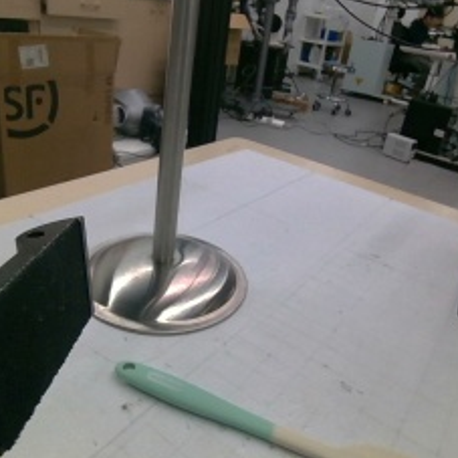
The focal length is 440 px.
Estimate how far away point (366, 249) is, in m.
0.482
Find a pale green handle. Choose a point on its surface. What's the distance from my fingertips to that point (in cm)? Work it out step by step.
Where the fingertips would meet: pixel (269, 247), depth ≈ 11.4 cm
Pale green handle: pixel (150, 380), depth ≈ 27.2 cm
Forward = object depth - fingertip depth = 27.2 - 11.4 = 15.8 cm
Right of the fingertips ≈ -6.1 cm
Down from the fingertips ≈ 9.3 cm
Straight-line distance = √(forward² + right² + down²) = √(15.8² + (-6.1)² + 9.3²) = 19.3 cm
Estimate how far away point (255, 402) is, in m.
0.277
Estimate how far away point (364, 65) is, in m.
5.079
